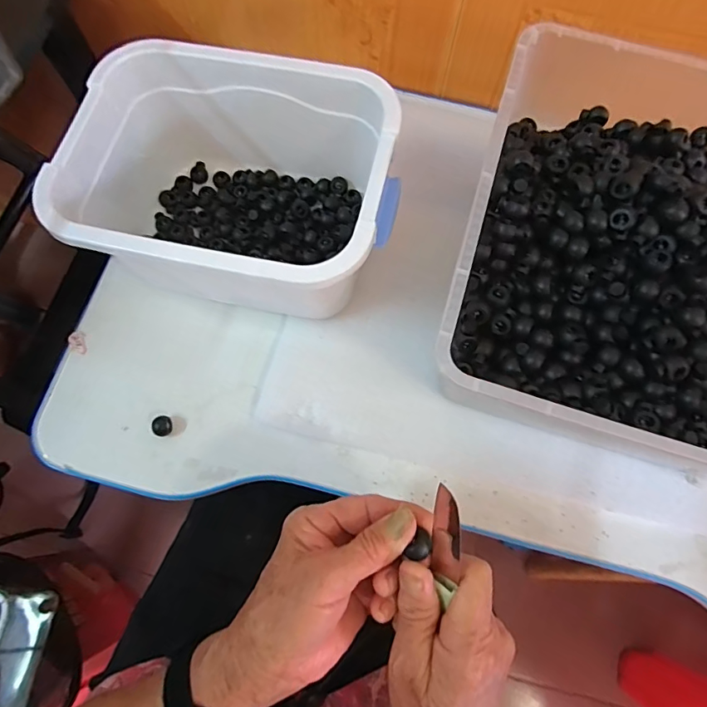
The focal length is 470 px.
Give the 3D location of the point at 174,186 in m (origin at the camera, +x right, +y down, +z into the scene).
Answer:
(-0.184, -0.171, 0.484)

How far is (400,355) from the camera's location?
42.8 cm

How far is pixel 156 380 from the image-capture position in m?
0.435

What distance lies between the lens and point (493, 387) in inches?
10.83

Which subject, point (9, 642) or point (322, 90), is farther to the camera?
point (9, 642)

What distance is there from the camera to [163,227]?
46.8cm

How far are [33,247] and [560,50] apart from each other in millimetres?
1318

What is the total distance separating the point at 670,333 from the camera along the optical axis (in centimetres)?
29.9

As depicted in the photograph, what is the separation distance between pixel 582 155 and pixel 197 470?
399 mm

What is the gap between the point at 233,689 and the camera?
0.255 meters

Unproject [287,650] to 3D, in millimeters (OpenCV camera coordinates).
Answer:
(-35, 157, 244)

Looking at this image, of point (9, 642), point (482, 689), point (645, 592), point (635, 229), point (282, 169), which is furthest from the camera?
point (645, 592)

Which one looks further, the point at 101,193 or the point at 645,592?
the point at 645,592

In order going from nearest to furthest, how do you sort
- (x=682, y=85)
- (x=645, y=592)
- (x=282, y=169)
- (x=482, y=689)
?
(x=482, y=689), (x=682, y=85), (x=282, y=169), (x=645, y=592)

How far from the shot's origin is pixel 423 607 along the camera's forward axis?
0.258 meters

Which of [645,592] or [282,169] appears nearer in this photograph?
[282,169]

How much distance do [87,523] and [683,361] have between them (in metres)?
1.103

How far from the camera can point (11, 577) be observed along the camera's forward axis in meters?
0.725

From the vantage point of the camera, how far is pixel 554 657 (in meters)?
1.186

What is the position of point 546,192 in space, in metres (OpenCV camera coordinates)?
(0.141, -0.118, 0.344)

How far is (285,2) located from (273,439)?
0.440 m

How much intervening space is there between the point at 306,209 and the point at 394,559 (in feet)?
1.071

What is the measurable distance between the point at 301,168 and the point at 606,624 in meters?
1.269
